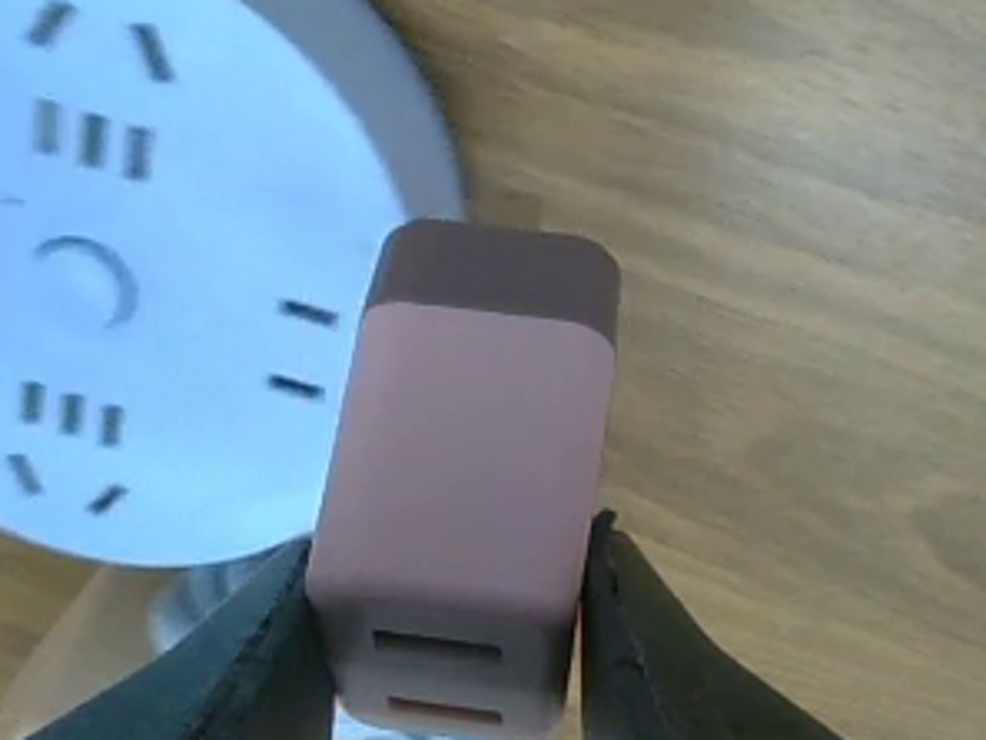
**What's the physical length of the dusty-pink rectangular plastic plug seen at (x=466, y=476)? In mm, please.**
54 mm

